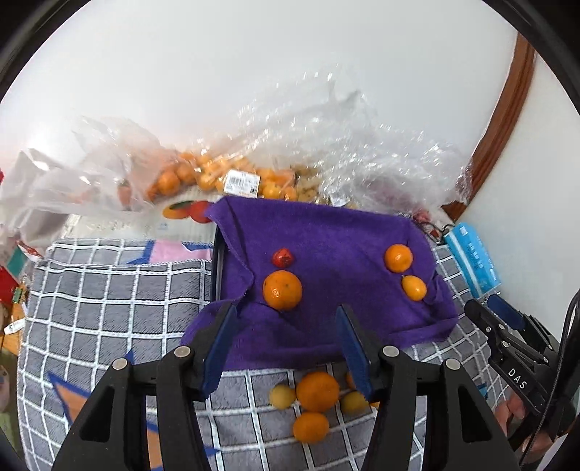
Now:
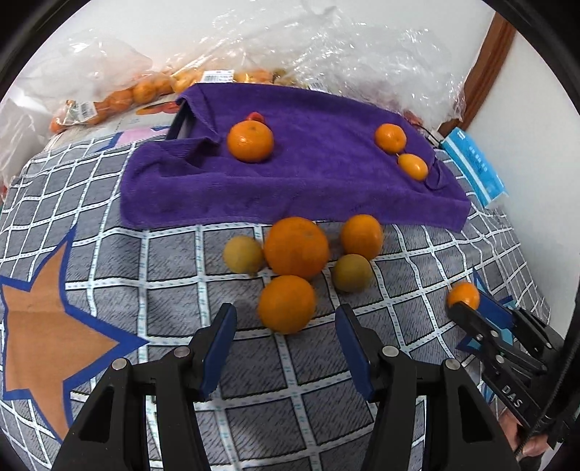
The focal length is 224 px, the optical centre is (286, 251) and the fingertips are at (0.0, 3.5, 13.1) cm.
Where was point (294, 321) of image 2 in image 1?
[314, 438]
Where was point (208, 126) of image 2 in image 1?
[242, 263]
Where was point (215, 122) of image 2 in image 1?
[246, 251]
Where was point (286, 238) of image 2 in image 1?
[312, 393]
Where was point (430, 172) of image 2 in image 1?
[428, 290]
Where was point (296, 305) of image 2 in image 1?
[316, 431]
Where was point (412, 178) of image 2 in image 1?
[412, 300]
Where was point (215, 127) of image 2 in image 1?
[247, 261]
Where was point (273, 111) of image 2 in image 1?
[296, 230]
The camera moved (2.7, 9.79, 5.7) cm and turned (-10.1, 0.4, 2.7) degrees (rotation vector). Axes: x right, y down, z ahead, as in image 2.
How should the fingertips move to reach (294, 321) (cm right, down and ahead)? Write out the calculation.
Same point in image 1: (314, 438)
Lens distortion: too large to triangulate
Depth by eye ≈ 11.1 cm
Right of the camera = (x - centre x) · depth / focal length = (294 - 286) · 11.1 / 224 = 0.4 cm
Down from the camera = (y - centre y) · depth / focal length = (321 - 251) · 11.1 / 224 = 3.5 cm
From the fingertips = (right, down, depth) - fingertips = (0.4, 3.5, 11.1) - (0.0, 3.5, 13.1) = (0.4, 0.0, -2.0) cm
If I closed now, would that point be between the fingertips? yes
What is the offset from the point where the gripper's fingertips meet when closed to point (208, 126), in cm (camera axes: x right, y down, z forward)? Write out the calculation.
Same point in image 1: (242, 263)
Lens distortion: too large to triangulate
Depth by eye ≈ 19.0 cm
Right of the camera ≈ -7.9 cm
Down from the camera ≈ -12.6 cm
From the fingertips = (right, down, depth) - fingertips = (-7.9, -12.6, 19.0) - (0.0, 3.5, 13.1) = (-7.9, -16.1, 5.9) cm
If I closed now, would that point be between the fingertips? no
